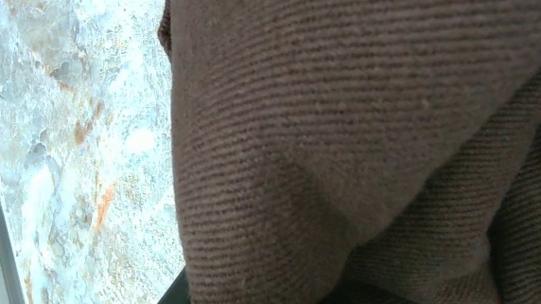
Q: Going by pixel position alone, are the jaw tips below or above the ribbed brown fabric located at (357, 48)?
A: below
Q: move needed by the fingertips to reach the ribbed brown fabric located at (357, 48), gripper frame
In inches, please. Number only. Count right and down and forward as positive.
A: (0.6, -2.4, -0.6)
